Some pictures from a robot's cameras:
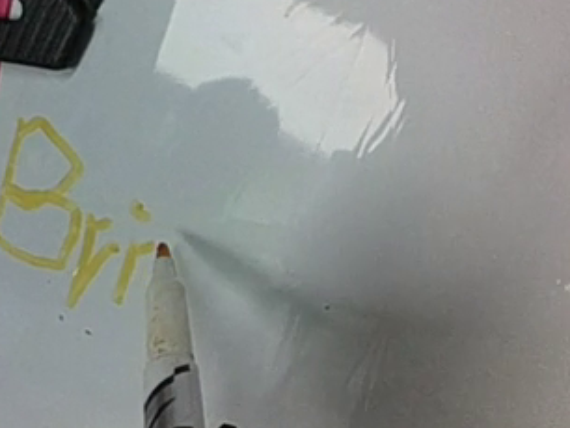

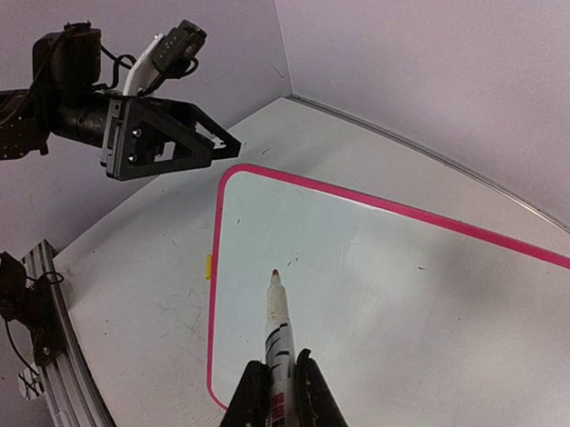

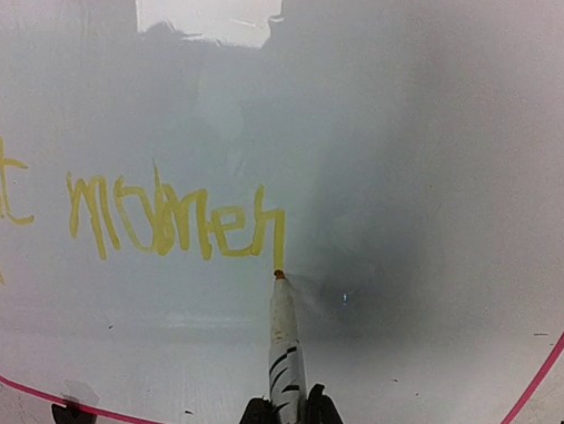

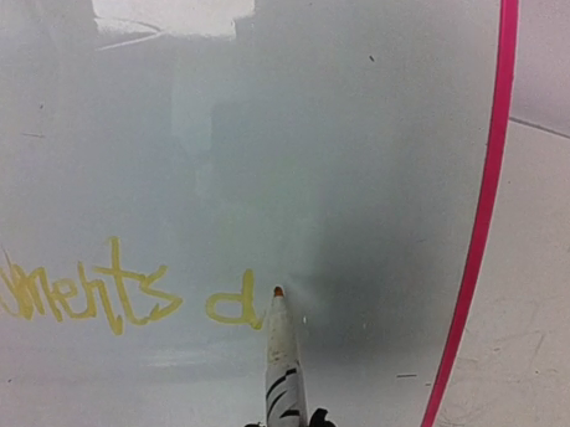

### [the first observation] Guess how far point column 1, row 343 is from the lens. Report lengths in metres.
0.169 meters

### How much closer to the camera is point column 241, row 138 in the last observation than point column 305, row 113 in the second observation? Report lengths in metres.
0.606 meters

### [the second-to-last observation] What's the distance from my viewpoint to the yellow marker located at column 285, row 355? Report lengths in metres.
0.105 meters

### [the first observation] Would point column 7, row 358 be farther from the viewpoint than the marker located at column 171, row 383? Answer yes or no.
Yes

